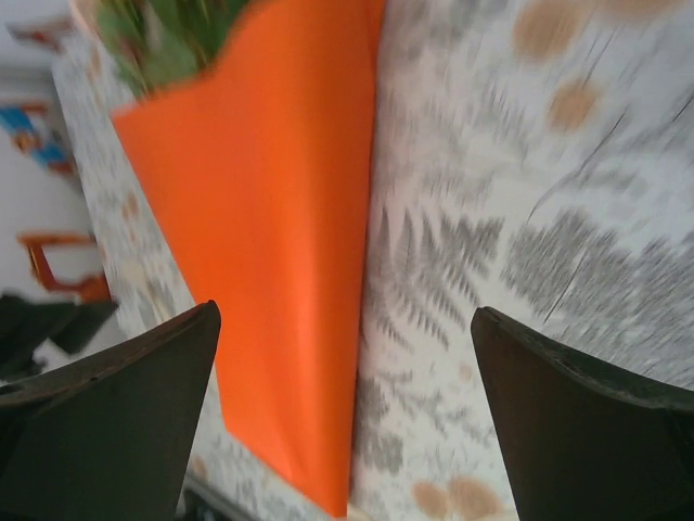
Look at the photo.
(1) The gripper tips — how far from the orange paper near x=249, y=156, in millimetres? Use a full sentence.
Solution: The separation between the fingertips and the orange paper measures 189 millimetres.
